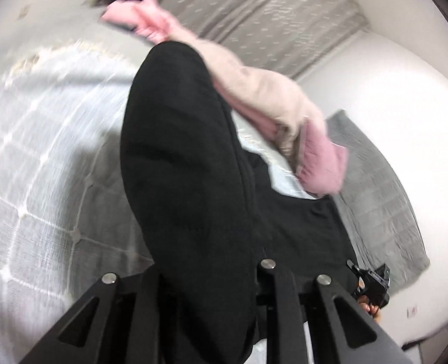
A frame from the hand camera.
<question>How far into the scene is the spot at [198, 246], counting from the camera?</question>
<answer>2.8 in</answer>
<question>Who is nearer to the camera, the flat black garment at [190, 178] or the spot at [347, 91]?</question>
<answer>the flat black garment at [190, 178]</answer>
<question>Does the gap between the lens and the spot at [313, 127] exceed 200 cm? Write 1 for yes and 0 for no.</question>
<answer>0</answer>
